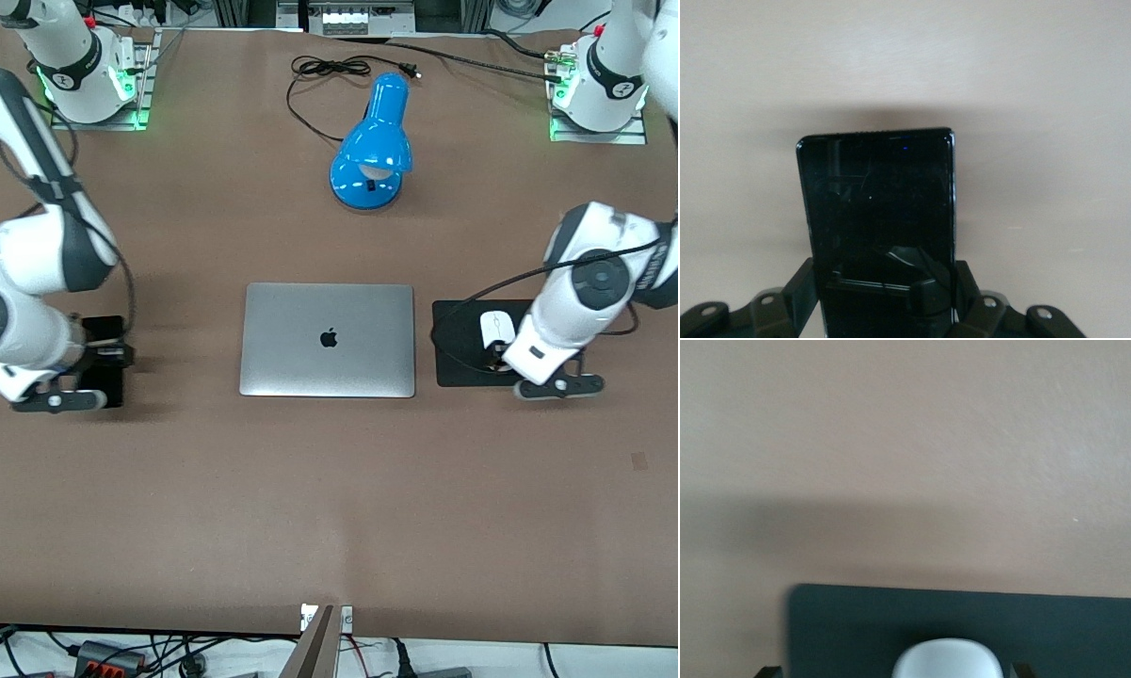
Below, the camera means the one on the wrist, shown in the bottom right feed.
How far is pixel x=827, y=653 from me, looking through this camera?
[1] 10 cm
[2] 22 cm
[2] 22 cm
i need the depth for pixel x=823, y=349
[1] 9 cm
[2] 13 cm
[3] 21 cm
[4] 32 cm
[3] 21 cm
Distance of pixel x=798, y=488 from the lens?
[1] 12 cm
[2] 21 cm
[2] 21 cm
